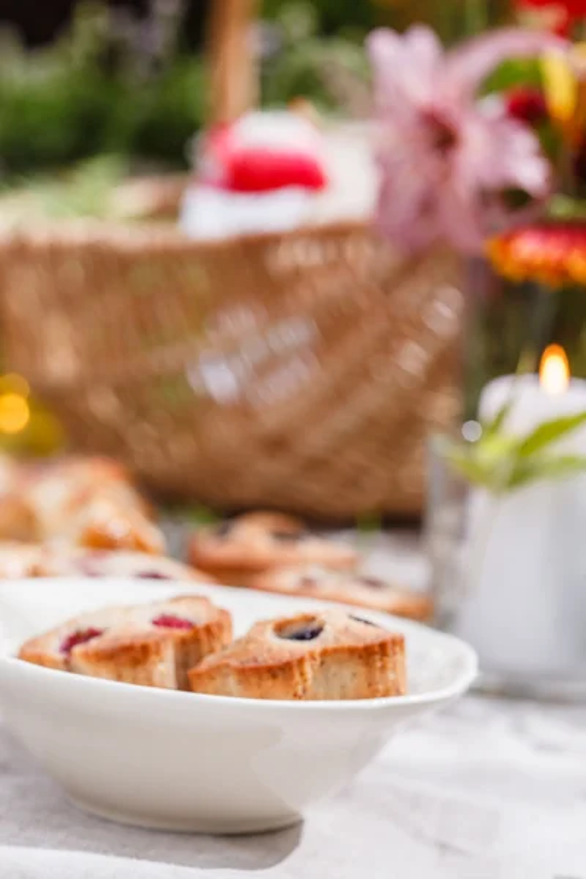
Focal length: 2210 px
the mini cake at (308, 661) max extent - 74 millimetres.
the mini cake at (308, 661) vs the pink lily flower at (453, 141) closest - The mini cake.
